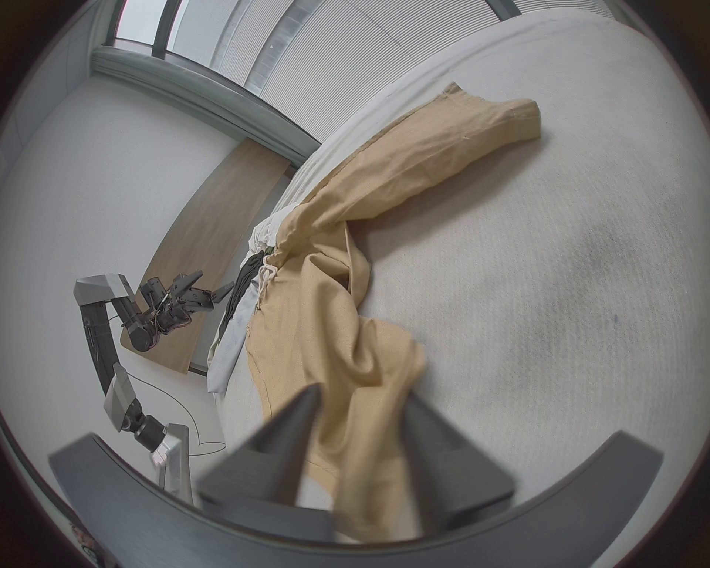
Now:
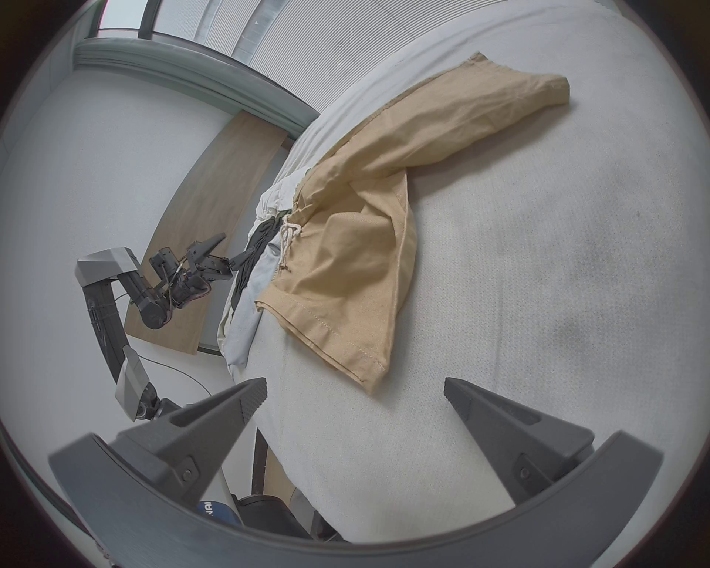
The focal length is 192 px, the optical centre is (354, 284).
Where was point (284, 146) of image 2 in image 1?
[287, 175]
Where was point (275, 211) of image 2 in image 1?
[264, 245]
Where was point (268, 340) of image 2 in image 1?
[242, 375]
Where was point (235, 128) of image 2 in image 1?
[240, 154]
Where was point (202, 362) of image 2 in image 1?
[192, 382]
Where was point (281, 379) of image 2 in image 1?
[246, 413]
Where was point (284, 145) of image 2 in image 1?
[286, 174]
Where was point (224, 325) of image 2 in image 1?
[214, 350]
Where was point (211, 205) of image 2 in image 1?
[212, 230]
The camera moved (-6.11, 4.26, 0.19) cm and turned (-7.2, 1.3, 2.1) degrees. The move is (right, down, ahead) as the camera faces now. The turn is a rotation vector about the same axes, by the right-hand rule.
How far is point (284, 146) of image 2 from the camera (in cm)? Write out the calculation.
Same point in image 1: (287, 175)
Lens distortion: too large to triangulate
Estimated depth ≈ 115.0 cm
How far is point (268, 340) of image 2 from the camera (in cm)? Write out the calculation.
Same point in image 1: (242, 375)
Lens distortion: too large to triangulate
Estimated depth ≈ 33.4 cm
